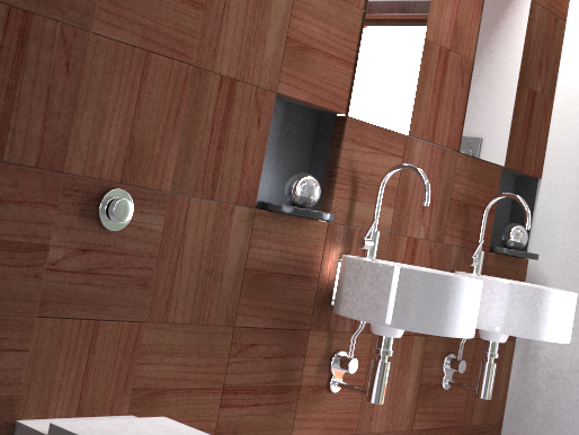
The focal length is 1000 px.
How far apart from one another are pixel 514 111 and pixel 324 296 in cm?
35

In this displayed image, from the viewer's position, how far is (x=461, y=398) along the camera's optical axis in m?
1.17

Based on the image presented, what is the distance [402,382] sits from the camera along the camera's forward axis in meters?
1.23

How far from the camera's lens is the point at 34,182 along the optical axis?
69.8 inches

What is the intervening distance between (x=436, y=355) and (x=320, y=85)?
16.1 inches

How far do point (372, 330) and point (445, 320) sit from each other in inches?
4.3

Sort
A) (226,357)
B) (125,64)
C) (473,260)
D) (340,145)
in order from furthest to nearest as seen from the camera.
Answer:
1. (125,64)
2. (226,357)
3. (340,145)
4. (473,260)

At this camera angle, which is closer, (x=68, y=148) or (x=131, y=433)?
(x=131, y=433)

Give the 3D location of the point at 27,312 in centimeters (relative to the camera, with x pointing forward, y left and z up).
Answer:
(174, 45, -16)

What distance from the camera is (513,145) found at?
45.8 inches

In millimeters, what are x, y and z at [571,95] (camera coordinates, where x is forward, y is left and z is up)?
(1121, -322, 139)

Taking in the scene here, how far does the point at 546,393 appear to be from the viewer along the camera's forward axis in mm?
1102

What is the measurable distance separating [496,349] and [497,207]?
0.16 metres

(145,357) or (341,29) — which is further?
(145,357)

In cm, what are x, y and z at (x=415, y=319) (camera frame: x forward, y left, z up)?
(123, -15, -12)

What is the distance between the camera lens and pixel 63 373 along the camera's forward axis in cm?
165

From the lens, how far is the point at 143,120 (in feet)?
5.26

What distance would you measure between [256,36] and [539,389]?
0.66m

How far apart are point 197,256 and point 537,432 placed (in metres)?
0.58

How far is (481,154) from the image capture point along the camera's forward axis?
1191 millimetres

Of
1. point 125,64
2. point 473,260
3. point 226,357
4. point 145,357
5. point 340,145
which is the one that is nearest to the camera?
point 473,260

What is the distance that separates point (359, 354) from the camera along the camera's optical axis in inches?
50.1
